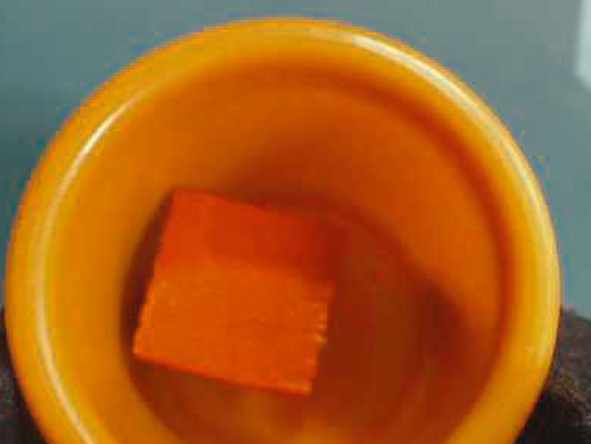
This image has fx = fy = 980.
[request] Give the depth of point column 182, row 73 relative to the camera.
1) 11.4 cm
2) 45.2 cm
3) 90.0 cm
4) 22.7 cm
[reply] 1)
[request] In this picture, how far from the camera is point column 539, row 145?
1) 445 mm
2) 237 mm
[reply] 2)
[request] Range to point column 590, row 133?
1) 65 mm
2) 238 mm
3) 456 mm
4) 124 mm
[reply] 2)
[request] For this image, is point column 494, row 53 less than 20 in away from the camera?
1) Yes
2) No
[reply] 1)
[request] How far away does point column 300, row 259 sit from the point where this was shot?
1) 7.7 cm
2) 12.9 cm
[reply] 2)
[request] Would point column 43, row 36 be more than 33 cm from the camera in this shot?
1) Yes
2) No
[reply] 2)
